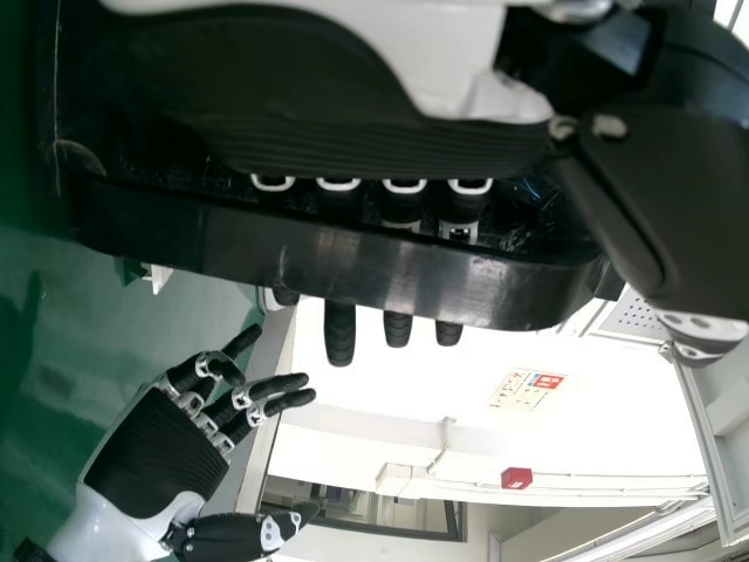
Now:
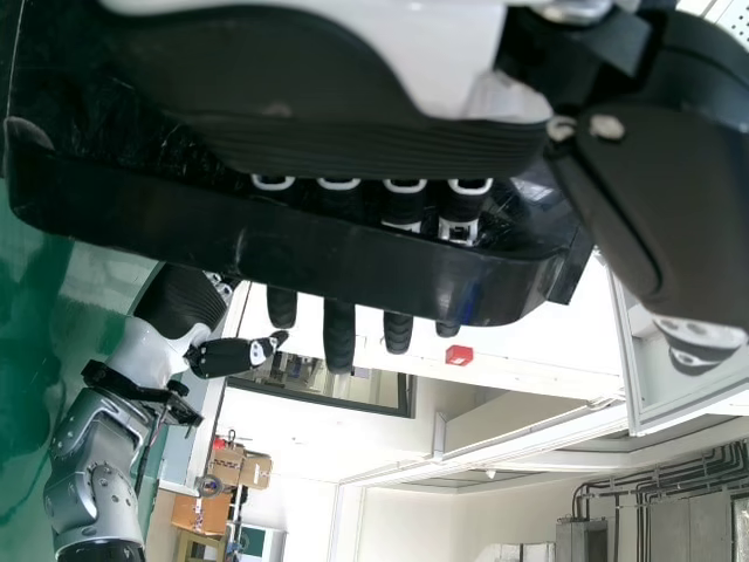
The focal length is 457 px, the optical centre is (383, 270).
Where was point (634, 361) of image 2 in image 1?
[720, 462]
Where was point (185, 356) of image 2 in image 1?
[163, 540]
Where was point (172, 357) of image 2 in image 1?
[143, 543]
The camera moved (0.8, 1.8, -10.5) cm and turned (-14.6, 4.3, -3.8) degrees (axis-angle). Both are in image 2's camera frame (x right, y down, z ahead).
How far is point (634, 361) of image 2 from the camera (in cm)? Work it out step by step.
Same point in image 1: (720, 462)
Lens distortion: too large to triangulate
Estimated depth: about 81.1 cm
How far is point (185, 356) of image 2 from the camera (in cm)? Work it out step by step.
Same point in image 1: (163, 540)
Lens distortion: too large to triangulate
Estimated depth: about 33.1 cm
